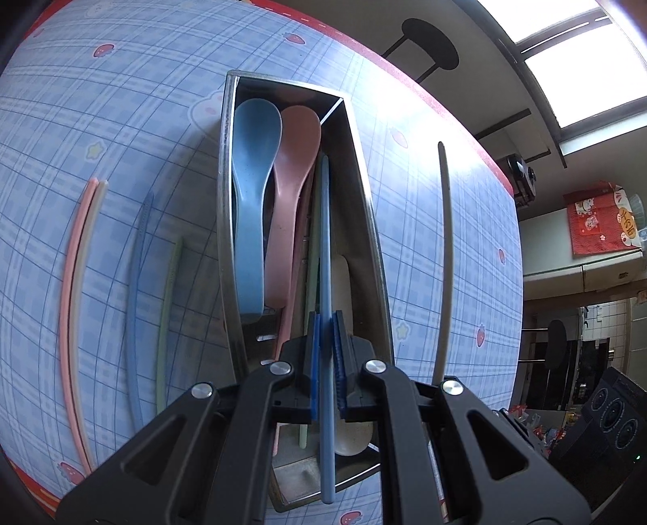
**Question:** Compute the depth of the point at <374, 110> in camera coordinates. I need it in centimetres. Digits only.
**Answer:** 24.7

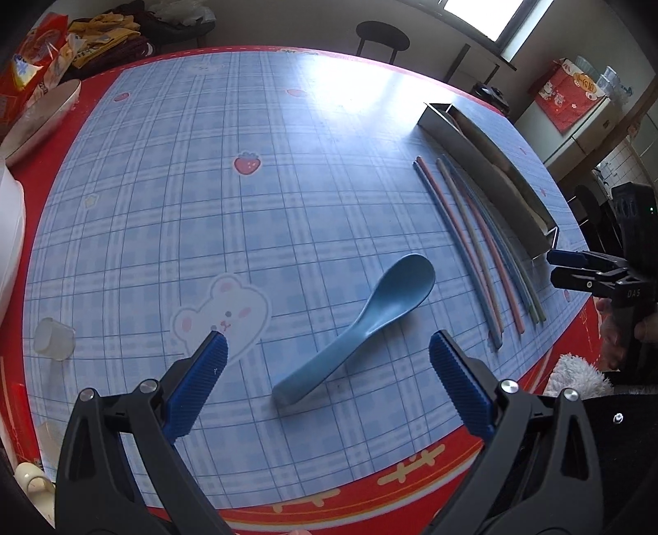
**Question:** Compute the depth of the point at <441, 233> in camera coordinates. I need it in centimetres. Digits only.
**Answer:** 24.2

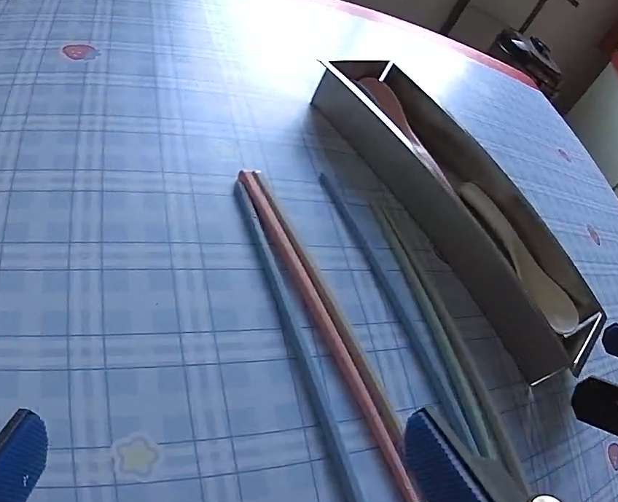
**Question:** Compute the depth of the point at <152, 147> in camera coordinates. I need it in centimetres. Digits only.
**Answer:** 25.7

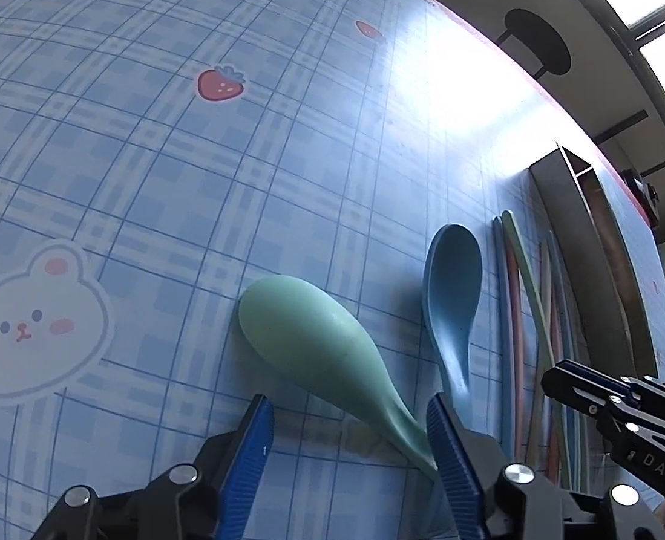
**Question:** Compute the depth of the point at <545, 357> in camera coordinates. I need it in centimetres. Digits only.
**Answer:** 20.5

